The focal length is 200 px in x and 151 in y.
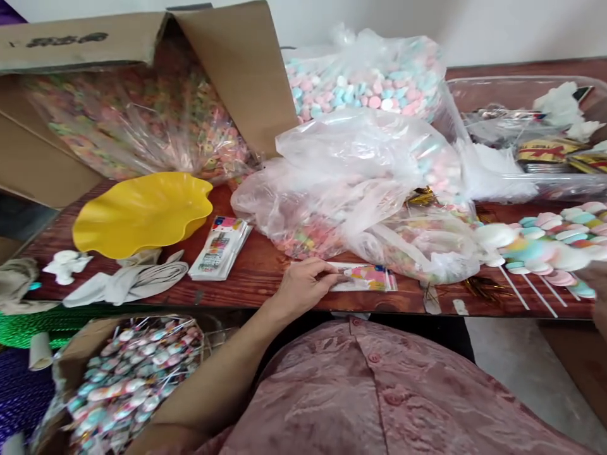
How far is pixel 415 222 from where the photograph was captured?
342 millimetres

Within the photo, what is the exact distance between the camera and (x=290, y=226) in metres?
0.37

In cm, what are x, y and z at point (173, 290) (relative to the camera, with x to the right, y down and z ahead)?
(-24.3, 15.8, 39.4)

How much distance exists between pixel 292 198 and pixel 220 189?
27.4 centimetres

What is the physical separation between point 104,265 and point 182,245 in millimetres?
162

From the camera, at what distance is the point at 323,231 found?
1.263 ft

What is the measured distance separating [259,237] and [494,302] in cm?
44.0

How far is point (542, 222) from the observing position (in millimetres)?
311

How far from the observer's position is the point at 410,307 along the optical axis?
309mm

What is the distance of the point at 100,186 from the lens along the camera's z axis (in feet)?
1.83

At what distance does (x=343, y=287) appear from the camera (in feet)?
1.11

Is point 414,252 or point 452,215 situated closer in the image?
point 414,252

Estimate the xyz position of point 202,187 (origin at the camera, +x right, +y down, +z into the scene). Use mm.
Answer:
(-212, -113, 443)

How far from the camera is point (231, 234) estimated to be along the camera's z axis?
399 millimetres

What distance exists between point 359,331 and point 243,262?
262 mm

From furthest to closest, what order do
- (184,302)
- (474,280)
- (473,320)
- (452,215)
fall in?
(473,320) → (184,302) → (452,215) → (474,280)

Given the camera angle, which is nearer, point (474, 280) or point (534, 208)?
point (474, 280)

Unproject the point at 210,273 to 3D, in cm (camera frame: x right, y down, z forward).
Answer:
(-15.9, 10.6, 35.7)

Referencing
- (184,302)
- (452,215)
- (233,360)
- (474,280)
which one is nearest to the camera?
(233,360)

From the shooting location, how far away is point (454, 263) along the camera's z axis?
0.27 meters

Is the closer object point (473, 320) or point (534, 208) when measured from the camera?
point (534, 208)

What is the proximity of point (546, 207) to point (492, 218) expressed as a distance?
0.492 ft

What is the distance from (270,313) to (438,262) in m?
0.25
